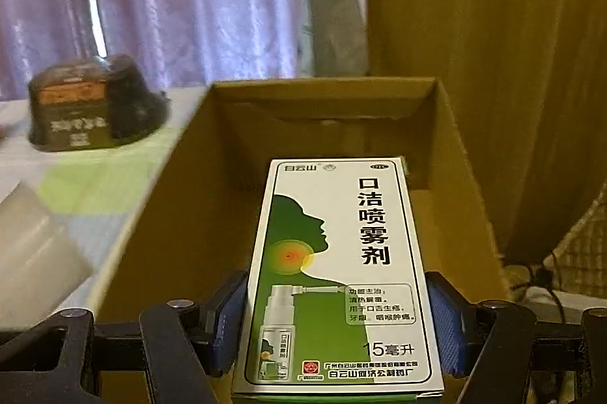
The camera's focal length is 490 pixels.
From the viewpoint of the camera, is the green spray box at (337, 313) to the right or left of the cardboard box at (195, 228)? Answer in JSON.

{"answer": "right"}

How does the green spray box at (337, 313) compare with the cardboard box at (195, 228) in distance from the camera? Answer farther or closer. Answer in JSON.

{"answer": "closer"}

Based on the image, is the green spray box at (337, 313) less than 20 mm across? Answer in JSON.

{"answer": false}

